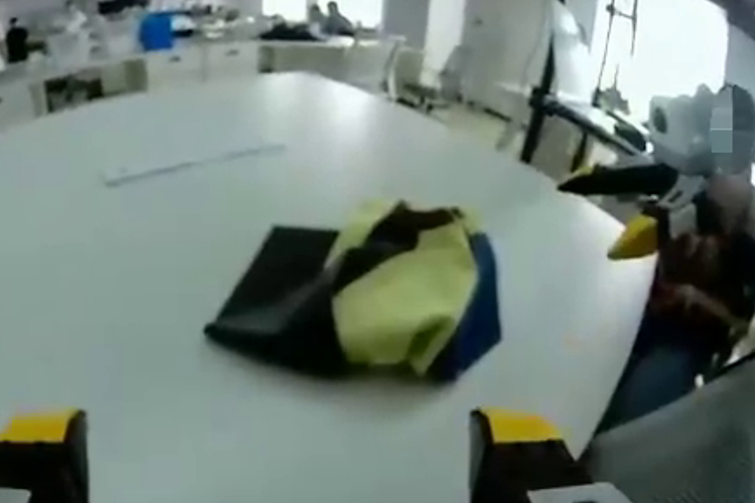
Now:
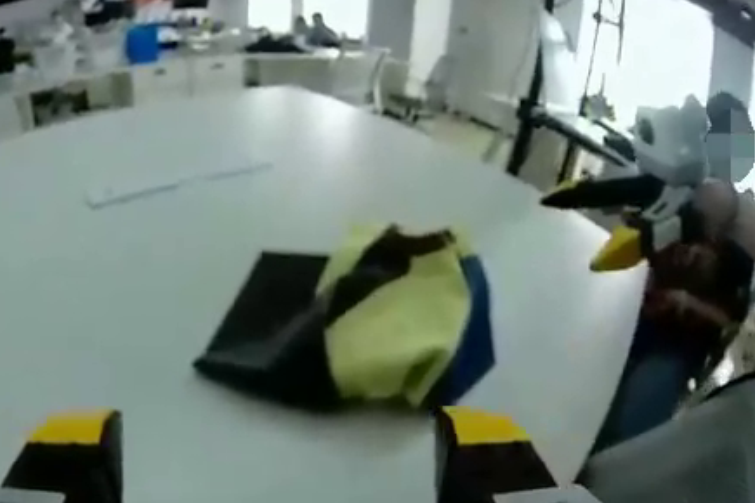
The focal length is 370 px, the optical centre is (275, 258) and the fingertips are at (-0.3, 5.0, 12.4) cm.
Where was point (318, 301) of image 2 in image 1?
[326, 273]
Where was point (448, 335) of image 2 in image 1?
[453, 304]
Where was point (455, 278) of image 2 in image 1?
[462, 252]
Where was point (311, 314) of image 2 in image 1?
[318, 285]
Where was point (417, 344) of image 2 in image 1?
[422, 312]
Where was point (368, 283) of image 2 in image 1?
[376, 256]
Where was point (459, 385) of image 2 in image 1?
[464, 357]
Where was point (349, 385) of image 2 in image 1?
[355, 351]
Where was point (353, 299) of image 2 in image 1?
[360, 270]
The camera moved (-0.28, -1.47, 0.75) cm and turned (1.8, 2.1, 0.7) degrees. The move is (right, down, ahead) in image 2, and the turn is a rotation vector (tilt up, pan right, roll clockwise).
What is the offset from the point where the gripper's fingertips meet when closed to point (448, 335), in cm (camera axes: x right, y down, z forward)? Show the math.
Match in image 1: (453, 304)
Lens distortion: too large to triangulate
Estimated depth ≈ 22.8 cm
Right of the camera ≈ 11.8 cm
Down from the camera ≈ 5.2 cm
Offset = (right, down, depth) - fingertips = (11.8, 5.2, 22.8) - (-0.3, 5.0, 12.4) = (12.1, 0.2, 10.4) cm
If I closed now, would that point be between the fingertips? no
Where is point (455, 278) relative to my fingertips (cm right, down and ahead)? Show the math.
Match in image 1: (462, 252)
Lens distortion: too large to triangulate
Estimated depth ≈ 27.7 cm
Right of the camera ≈ 14.7 cm
Down from the camera ≈ 1.6 cm
Offset = (right, down, depth) - fingertips = (14.7, 1.6, 27.7) - (-0.3, 5.0, 12.4) = (15.0, -3.4, 15.3) cm
If I closed now, would that point be between the fingertips? no
